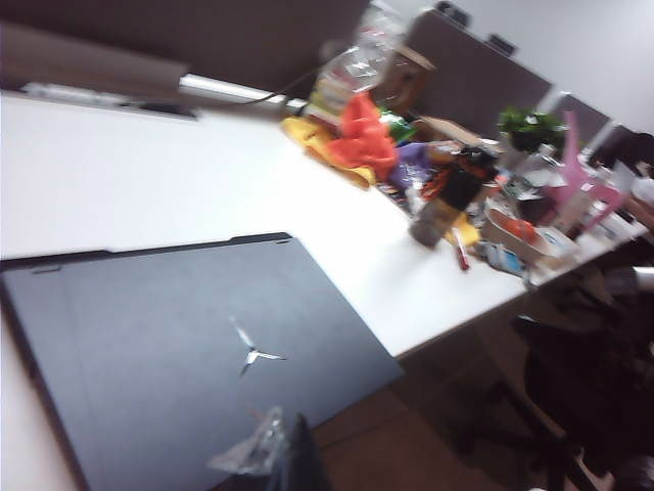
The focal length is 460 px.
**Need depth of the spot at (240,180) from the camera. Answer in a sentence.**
I'd say 76.4 centimetres.

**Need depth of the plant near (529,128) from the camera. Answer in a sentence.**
I'd say 144.5 centimetres.

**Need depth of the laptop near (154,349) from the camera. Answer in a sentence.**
I'd say 42.1 centimetres.

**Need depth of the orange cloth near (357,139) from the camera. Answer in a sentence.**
I'd say 103.2 centimetres.

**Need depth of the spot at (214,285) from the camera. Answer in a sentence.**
I'd say 52.0 centimetres.

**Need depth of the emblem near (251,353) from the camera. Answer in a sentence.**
I'd say 47.4 centimetres.

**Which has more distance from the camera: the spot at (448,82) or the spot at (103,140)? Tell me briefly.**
Looks like the spot at (448,82).

